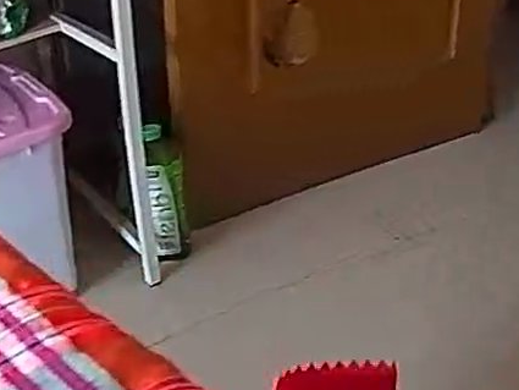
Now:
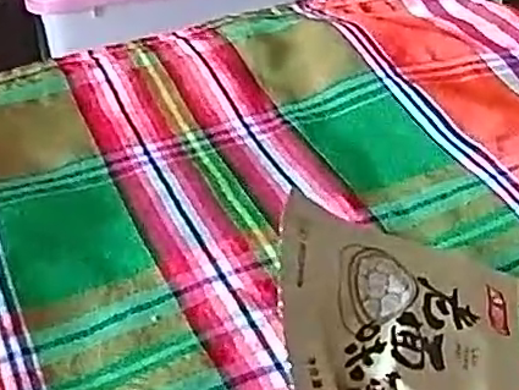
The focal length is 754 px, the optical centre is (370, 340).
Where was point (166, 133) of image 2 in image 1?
out of view
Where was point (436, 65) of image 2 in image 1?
out of view
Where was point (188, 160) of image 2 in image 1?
out of view
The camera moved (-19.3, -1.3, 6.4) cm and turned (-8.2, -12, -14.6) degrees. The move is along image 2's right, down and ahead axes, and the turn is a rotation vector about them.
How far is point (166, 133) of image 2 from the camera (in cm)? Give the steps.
Match in image 1: out of view, so can't triangulate
Depth by eye ≈ 24.4 cm
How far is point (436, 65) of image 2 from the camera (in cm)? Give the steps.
Match in image 1: out of view, so can't triangulate
Depth by eye ≈ 28.4 cm
